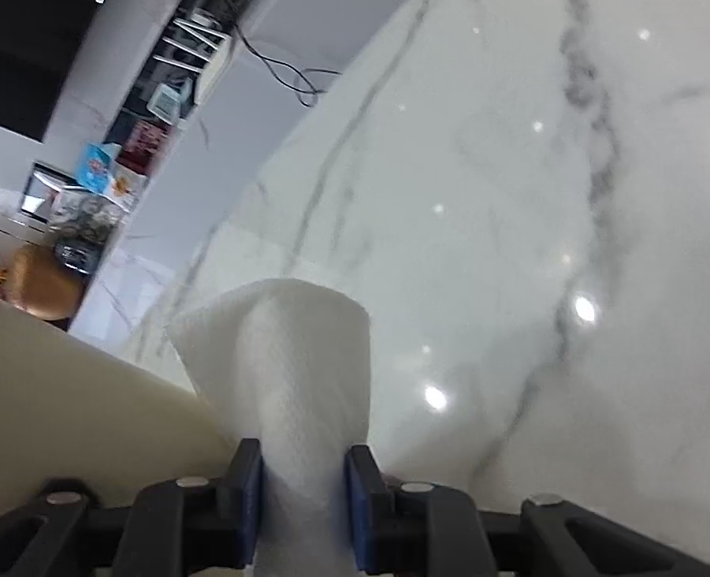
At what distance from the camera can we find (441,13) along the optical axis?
36.3 cm

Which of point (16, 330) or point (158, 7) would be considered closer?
point (16, 330)

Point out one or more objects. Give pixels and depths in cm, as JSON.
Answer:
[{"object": "container", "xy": [65, 411], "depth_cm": 14.1}, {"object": "folded white paper towel", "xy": [286, 371], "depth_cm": 13.7}]

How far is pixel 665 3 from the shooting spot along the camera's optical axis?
0.203 metres

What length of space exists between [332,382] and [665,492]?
0.101 metres

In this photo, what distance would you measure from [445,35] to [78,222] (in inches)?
85.61

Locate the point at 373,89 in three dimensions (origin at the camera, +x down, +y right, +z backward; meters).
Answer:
(-0.141, 0.014, -0.405)

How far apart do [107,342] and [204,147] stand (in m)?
1.226

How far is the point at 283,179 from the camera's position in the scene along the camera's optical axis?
1.599 feet

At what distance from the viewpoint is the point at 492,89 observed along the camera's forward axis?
28.6 centimetres

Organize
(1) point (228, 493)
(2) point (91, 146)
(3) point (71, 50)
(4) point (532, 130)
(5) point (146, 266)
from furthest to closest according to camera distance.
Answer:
(5) point (146, 266), (2) point (91, 146), (3) point (71, 50), (4) point (532, 130), (1) point (228, 493)

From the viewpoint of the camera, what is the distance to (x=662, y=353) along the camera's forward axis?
0.537 ft

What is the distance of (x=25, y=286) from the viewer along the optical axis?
215.9 centimetres

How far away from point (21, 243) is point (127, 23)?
4.028ft

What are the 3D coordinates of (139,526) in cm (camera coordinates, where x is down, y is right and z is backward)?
(3.4, -3.1, -7.7)

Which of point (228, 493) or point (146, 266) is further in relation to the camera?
point (146, 266)

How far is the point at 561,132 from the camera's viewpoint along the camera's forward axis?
23.6cm

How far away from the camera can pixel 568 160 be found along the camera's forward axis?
22.6cm
